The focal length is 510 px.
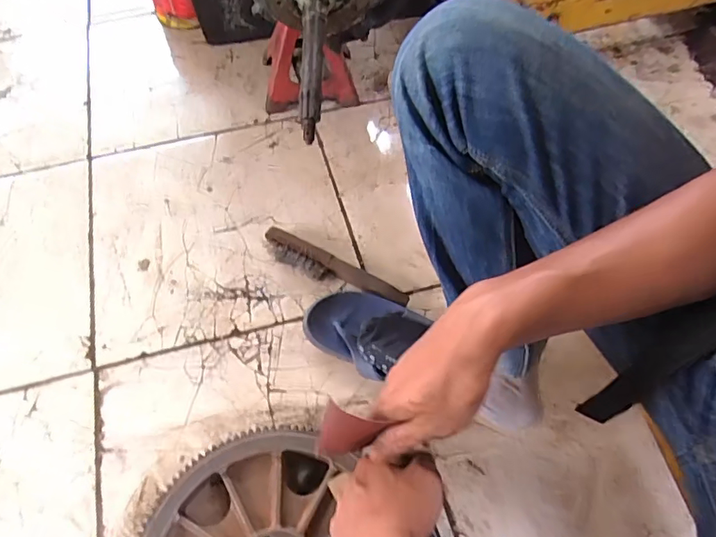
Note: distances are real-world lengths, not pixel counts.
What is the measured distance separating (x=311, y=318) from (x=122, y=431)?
28.5 cm

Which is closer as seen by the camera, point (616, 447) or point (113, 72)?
point (616, 447)

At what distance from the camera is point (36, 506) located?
0.603 meters

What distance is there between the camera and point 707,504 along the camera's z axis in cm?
37.6

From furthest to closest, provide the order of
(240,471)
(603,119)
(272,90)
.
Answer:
(272,90) → (240,471) → (603,119)

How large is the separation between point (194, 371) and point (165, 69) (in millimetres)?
634

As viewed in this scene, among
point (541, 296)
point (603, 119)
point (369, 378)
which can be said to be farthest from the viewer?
point (369, 378)

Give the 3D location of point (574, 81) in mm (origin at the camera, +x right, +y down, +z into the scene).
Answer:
(155, -134, 375)

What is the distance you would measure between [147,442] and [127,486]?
55mm

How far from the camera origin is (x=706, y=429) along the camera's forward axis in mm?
383

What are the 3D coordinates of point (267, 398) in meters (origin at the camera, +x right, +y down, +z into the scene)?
(-0.121, 0.174, 0.679)

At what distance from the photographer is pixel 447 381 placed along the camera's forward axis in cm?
33.8

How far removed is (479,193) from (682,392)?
8.51 inches

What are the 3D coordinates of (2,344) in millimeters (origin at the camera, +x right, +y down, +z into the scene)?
(-504, 108, 702)

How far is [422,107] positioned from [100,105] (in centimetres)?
79.2

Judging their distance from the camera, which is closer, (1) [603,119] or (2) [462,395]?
(2) [462,395]

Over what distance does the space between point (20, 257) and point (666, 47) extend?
47.98 inches

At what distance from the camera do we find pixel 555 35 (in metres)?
0.377

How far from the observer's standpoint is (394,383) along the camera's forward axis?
374 mm

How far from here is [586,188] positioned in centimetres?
39.2

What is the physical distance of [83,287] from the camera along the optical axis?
75.5 cm

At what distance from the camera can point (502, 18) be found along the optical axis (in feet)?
1.240

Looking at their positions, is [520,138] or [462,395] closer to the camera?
[462,395]
